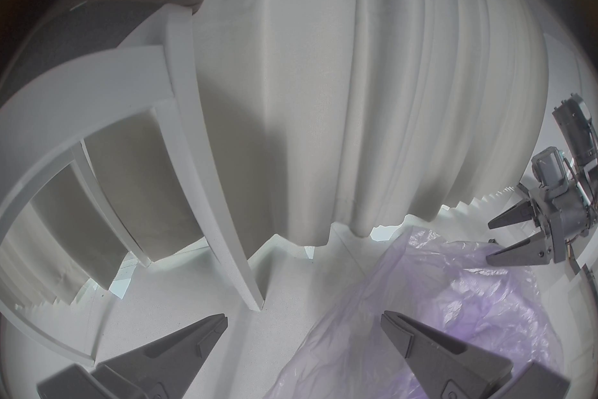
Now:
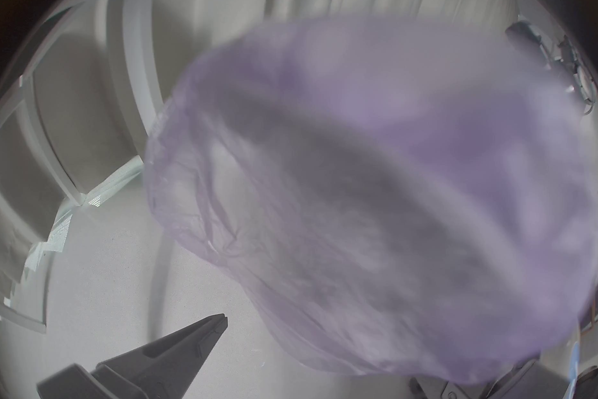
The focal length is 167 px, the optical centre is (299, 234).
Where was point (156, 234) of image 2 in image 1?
[227, 337]
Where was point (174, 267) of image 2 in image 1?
[242, 376]
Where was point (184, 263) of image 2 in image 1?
[252, 374]
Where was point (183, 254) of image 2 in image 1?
[251, 366]
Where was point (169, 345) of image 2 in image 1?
on the gripper
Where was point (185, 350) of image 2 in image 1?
on the gripper
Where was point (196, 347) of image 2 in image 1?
on the gripper
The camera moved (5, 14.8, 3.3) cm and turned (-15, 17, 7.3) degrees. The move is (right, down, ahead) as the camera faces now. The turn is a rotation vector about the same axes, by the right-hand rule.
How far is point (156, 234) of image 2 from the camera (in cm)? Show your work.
In image 1: (227, 337)
Lens distortion: too large to triangulate
Depth by eye: about 23.7 cm
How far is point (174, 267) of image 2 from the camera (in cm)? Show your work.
In image 1: (242, 376)
Lens distortion: too large to triangulate
Depth by eye: about 21.8 cm
